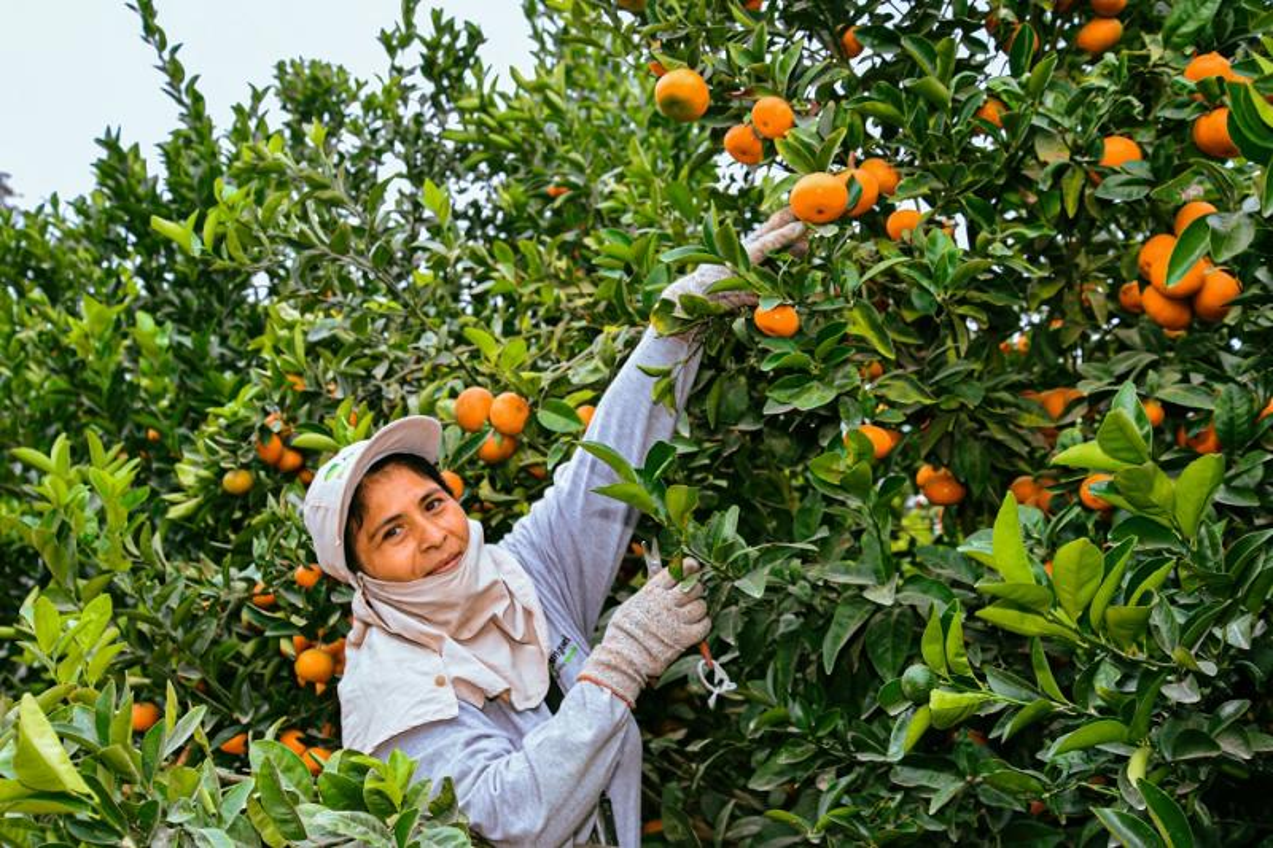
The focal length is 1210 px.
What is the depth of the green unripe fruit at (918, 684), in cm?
130.0
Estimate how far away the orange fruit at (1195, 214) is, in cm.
172.9
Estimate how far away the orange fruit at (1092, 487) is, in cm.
164.5
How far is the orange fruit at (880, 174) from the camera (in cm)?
188.5
